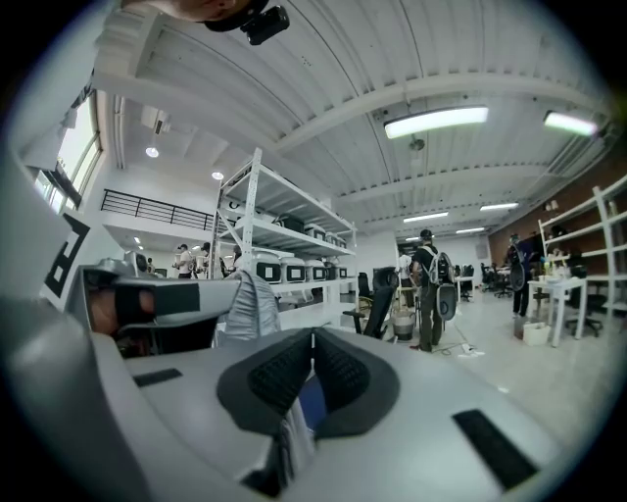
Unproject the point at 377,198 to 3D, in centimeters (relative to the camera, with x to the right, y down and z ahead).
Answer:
(151.3, -131.4, 328.6)

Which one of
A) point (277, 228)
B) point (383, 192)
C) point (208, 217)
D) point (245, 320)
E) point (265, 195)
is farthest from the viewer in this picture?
point (208, 217)

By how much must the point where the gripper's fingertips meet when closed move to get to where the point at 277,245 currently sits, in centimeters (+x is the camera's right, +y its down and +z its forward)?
(-41.6, -13.6, 153.9)

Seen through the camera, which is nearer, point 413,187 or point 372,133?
point 372,133

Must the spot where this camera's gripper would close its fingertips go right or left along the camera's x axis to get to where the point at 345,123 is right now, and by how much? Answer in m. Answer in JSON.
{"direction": "right", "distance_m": 0.380}

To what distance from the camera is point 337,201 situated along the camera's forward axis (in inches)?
129.27

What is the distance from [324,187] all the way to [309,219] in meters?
1.294

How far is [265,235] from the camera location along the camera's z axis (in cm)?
116.7

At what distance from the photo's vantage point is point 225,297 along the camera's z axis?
9.6cm

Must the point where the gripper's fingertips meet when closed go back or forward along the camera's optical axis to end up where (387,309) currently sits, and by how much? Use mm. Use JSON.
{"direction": "forward", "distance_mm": 1026}

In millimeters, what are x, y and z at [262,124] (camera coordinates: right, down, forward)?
(-642, -1566, 1397)

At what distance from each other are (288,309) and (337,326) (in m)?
0.947

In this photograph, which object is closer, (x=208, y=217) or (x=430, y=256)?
(x=430, y=256)

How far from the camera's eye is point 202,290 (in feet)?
0.278

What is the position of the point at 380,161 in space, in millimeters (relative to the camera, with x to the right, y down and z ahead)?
(1077, -1505, 2077)

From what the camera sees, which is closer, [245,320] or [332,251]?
[245,320]

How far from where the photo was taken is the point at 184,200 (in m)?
3.817

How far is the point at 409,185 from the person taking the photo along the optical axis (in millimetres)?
2448

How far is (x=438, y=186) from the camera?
8.178ft

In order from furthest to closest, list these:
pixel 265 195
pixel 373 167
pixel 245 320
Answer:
pixel 373 167 > pixel 265 195 > pixel 245 320

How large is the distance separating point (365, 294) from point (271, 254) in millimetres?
3418

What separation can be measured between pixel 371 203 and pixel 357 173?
1309 millimetres

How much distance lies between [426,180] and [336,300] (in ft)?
9.383

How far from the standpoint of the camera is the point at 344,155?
6.635 ft

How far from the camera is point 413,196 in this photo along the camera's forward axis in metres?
2.936

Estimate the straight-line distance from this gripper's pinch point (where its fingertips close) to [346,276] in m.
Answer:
2.293

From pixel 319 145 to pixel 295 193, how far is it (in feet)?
3.848
